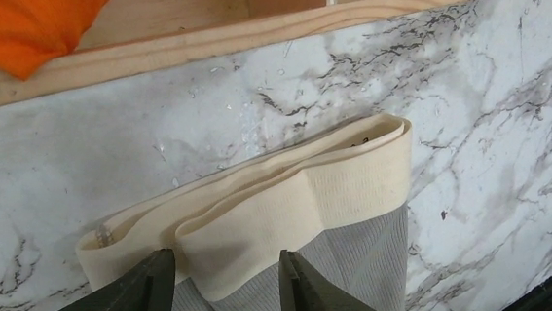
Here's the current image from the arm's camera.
left or right the orange cloth roll - Left.
